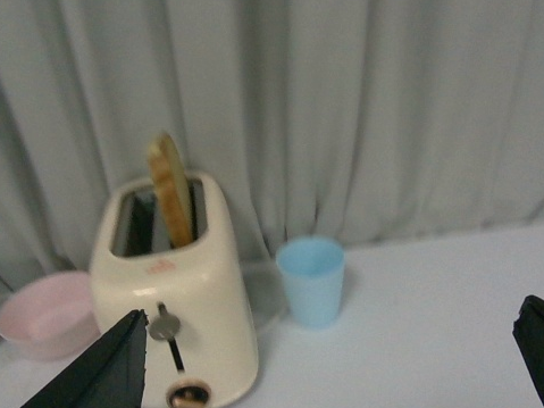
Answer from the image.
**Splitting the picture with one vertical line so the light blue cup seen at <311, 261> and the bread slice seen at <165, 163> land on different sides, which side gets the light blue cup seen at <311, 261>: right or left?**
Right.

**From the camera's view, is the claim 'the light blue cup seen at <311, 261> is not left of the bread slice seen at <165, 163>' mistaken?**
No.

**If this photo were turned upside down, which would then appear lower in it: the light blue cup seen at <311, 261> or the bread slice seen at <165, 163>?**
The bread slice.

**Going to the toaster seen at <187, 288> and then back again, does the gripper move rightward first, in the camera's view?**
No.

